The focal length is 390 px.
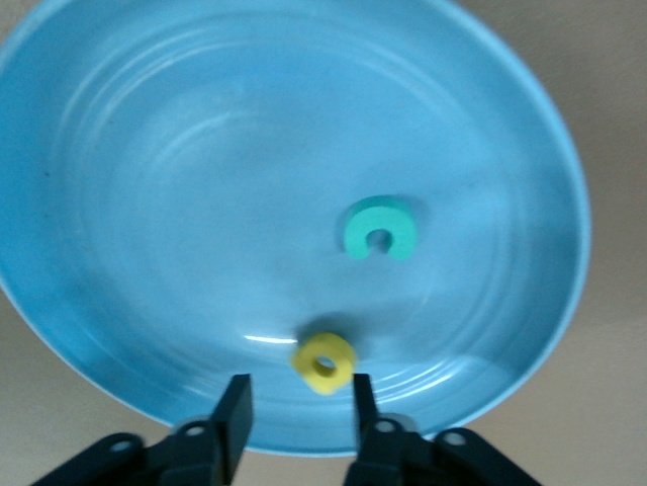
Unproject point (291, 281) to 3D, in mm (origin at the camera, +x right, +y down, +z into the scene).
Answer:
(-14, 14, 154)

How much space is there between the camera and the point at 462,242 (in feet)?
0.45

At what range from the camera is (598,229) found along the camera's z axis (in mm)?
135

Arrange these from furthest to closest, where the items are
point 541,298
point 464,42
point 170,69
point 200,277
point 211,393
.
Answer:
point 211,393, point 200,277, point 541,298, point 170,69, point 464,42

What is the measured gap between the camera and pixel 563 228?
4.47 inches

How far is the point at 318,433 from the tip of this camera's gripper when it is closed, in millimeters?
37

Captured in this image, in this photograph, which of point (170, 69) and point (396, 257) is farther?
point (396, 257)

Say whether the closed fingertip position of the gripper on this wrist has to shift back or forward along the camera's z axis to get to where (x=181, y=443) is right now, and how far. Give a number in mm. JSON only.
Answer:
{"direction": "back", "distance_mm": 55}

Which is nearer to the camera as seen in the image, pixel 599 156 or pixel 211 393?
pixel 599 156

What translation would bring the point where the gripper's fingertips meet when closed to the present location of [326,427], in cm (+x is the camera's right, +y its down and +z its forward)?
(1.0, 2.4, 2.3)

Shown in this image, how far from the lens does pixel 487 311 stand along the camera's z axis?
0.485ft

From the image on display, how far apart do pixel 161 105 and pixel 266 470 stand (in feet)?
0.74

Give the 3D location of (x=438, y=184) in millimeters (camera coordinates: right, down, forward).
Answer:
(36, -20, 126)

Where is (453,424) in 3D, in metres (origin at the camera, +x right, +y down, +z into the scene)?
(0.054, 0.075, 0.165)

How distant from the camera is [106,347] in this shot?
0.17m

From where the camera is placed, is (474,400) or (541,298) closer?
(541,298)

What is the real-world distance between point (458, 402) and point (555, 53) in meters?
0.13

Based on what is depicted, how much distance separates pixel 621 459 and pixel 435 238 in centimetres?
18.4

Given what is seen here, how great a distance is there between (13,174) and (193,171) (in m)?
0.05

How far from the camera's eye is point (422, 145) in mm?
119

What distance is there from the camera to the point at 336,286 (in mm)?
153

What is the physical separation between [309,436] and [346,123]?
147 millimetres

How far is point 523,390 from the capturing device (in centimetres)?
18.5

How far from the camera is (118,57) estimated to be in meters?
0.11

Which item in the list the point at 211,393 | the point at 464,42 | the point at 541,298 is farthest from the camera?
the point at 211,393

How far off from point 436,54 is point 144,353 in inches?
6.45

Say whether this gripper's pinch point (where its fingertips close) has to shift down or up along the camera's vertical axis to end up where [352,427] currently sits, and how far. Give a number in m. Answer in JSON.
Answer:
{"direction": "down", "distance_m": 0.023}
